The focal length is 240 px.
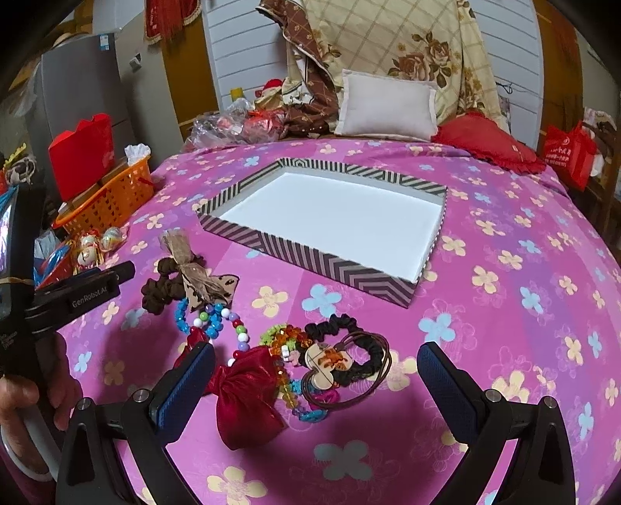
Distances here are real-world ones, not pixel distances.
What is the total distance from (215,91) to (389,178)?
4.079 feet

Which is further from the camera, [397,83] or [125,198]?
[397,83]

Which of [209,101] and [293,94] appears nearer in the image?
[293,94]

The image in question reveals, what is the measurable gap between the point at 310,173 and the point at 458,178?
324 mm

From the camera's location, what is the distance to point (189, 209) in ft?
1.363

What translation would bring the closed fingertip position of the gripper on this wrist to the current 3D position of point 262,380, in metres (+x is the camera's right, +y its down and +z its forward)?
(-0.039, 0.042, 0.035)

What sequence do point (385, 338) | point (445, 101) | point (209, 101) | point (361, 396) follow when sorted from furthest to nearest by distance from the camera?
1. point (209, 101)
2. point (445, 101)
3. point (385, 338)
4. point (361, 396)

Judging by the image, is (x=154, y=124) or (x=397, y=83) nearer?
(x=397, y=83)

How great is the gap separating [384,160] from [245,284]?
42.2cm

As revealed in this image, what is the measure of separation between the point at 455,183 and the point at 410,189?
0.147 metres

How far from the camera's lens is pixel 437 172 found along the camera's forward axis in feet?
1.446

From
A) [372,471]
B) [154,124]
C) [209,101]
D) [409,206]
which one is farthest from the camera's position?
[154,124]

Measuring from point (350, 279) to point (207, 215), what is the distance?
0.736 feet

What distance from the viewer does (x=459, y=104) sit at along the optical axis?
68.7 cm

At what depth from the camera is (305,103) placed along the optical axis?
78.9cm

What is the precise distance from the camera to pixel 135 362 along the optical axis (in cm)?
19.8

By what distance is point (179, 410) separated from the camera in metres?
0.067

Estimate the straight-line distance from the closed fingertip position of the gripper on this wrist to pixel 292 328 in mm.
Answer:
64

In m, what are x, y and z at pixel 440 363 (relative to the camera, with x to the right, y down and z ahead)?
(0.054, 0.036, 0.085)

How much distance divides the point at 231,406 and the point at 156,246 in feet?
1.077

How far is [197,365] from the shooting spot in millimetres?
87

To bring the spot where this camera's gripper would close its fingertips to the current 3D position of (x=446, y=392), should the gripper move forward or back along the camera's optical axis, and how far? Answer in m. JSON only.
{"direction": "back", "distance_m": 0.054}

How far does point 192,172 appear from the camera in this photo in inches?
23.81

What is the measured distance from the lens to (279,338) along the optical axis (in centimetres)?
19.8

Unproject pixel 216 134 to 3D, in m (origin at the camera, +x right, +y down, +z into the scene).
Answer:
(-0.398, -0.589, 0.813)

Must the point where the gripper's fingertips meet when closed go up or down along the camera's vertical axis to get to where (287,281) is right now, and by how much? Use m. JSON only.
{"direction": "up", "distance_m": 0.031}

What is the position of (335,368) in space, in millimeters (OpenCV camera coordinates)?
(17, 68, 167)
